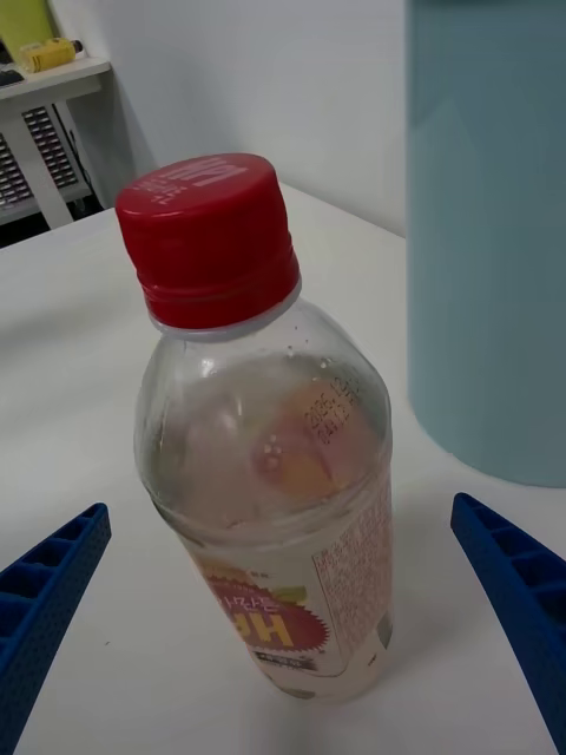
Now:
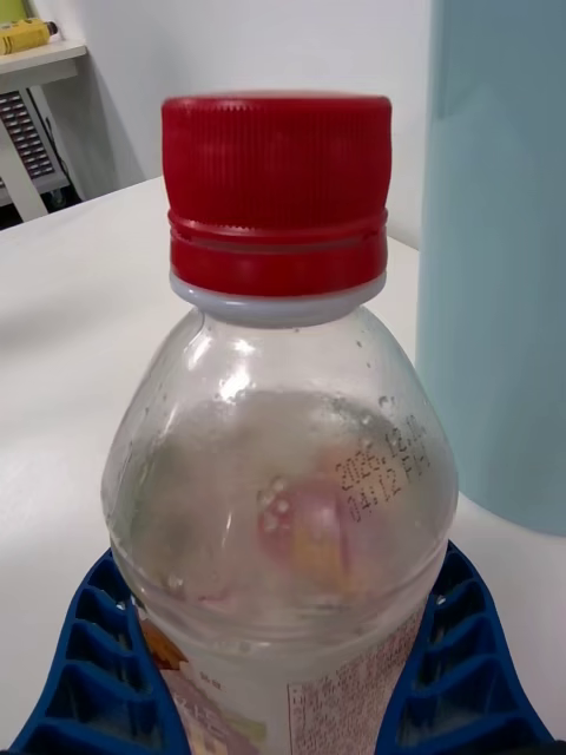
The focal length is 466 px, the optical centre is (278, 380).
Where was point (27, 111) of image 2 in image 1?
[52, 125]
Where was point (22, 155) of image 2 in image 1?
[49, 166]
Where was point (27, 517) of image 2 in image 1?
[69, 479]
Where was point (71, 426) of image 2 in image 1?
[105, 404]
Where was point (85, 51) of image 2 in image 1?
[109, 67]
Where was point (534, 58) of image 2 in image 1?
[473, 81]
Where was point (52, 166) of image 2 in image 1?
[75, 177]
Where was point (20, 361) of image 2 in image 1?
[57, 350]
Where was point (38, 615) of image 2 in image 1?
hidden
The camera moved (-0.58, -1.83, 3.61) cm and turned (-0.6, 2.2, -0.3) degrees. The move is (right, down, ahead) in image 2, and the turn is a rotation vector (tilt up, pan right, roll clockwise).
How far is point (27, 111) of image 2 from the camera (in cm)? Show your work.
Match in image 1: (52, 125)
Lens distortion: too large to triangulate
Depth ≈ 262.2 cm
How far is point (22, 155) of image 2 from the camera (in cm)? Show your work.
Match in image 1: (49, 166)
Lens distortion: small
Corrected for the turn = (49, 166) rotated by (0.6, -2.2, 0.3) degrees = (26, 154)
Disparity in x = 26 - 22 = 4 px, too small to triangulate
Depth ≈ 277.6 cm
